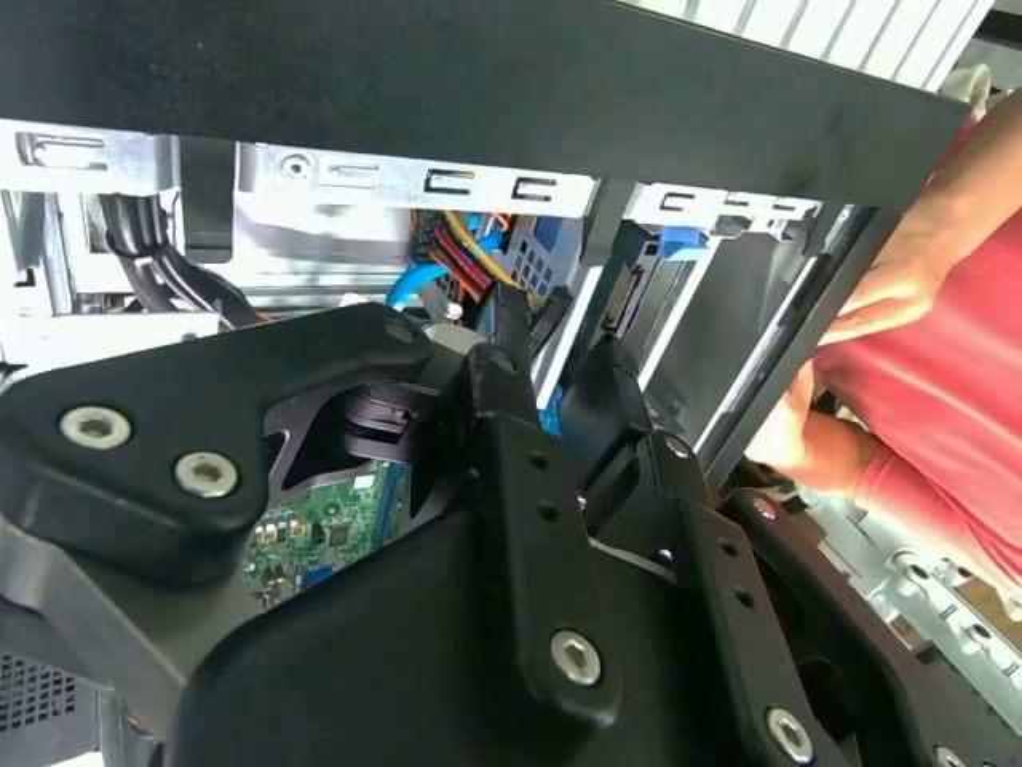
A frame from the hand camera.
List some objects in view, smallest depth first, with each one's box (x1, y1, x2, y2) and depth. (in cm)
1. black cable bundle: [101, 195, 262, 329], 15.7 cm
2. open metal computer case: [0, 0, 965, 764], 17.8 cm
3. blue cable: [385, 264, 447, 308], 21.2 cm
4. green circuit board: [243, 462, 402, 607], 43.9 cm

